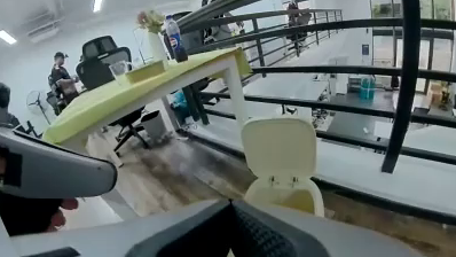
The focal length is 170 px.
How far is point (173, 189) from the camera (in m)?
1.11
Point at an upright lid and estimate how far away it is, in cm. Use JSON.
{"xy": [278, 150], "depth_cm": 43.2}
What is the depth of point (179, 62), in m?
0.81
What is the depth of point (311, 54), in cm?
333.0
